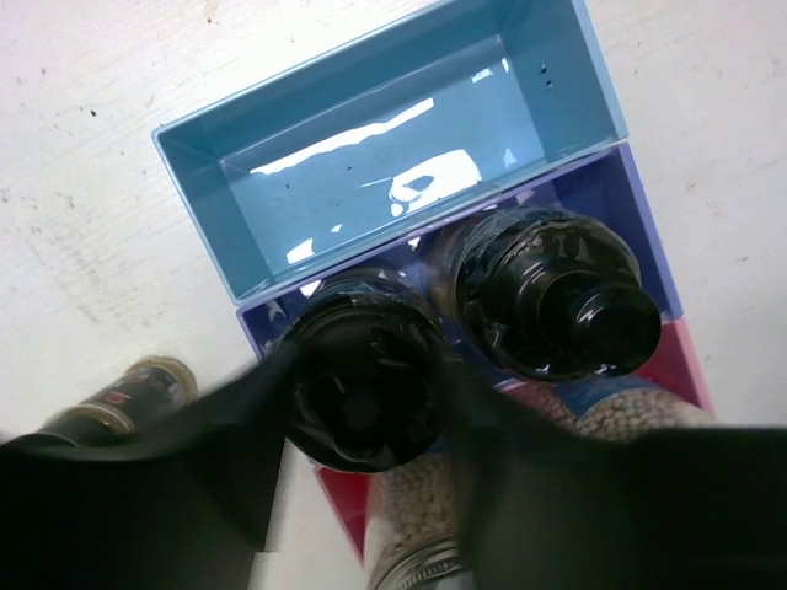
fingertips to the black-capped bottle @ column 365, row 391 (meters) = 0.012
